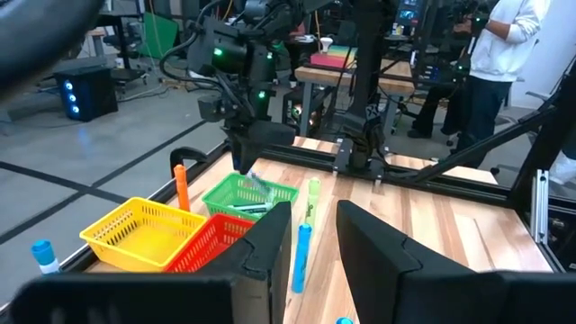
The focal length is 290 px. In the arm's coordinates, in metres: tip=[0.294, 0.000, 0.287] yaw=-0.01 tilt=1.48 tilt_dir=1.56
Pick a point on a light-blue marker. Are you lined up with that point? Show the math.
Light-blue marker: pixel (304, 229)
Where the gripper would land if lowered vertically: below the picture
Offset right in the picture ~ 0.015 m
Offset up in the picture ~ 0.216 m
Picture right, in the arm's axes = (cos(yaw), sin(yaw)) = (cos(-0.01), sin(-0.01)) = (1.000, -0.010)
Picture up, in the arm's axes = (-sin(yaw), cos(yaw)) = (0.010, 1.000)
Move = offset right * picture right + offset up * picture up = 0.015 * (1.000, -0.010) + 0.216 * (0.010, 1.000) = (0.017, 0.216) m
Goal = tip + move = (0.294, 0.000) + (0.017, 0.216) = (0.311, 0.216) m
Length of the move = sqrt(0.017**2 + 0.216**2) = 0.217 m
Lined up (within 0.02 m)? 0.217 >= 0.02, so no
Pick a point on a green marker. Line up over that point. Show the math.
Green marker: pixel (315, 183)
Where the gripper would land if lowered vertically: below the picture
Offset right in the picture ~ 0.037 m
Offset up in the picture ~ 0.334 m
Picture right, in the arm's axes = (cos(yaw), sin(yaw)) = (cos(-0.01), sin(-0.01)) = (1.000, -0.010)
Picture up, in the arm's axes = (-sin(yaw), cos(yaw)) = (0.010, 1.000)
Move = offset right * picture right + offset up * picture up = 0.037 * (1.000, -0.010) + 0.334 * (0.010, 1.000) = (0.040, 0.334) m
Goal = tip + move = (0.294, 0.000) + (0.040, 0.334) = (0.334, 0.334) m
Length of the move = sqrt(0.040**2 + 0.334**2) = 0.336 m
Lined up to begin with (within 0.02 m)? 0.336 >= 0.02, so no
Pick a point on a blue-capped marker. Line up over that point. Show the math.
Blue-capped marker: pixel (42, 252)
Where the gripper would land if lowered vertically: below the picture
Offset right in the picture ~ -0.284 m
Offset up in the picture ~ 0.159 m
Picture right, in the arm's axes = (cos(yaw), sin(yaw)) = (cos(-0.01), sin(-0.01)) = (1.000, -0.010)
Picture up, in the arm's axes = (-sin(yaw), cos(yaw)) = (0.010, 1.000)
Move = offset right * picture right + offset up * picture up = -0.284 * (1.000, -0.010) + 0.159 * (0.010, 1.000) = (-0.282, 0.162) m
Goal = tip + move = (0.294, 0.000) + (-0.282, 0.162) = (0.012, 0.162) m
Length of the move = sqrt((-0.282)**2 + 0.162**2) = 0.325 m
Lined up to begin with (within 0.02 m)? 0.325 >= 0.02, so no
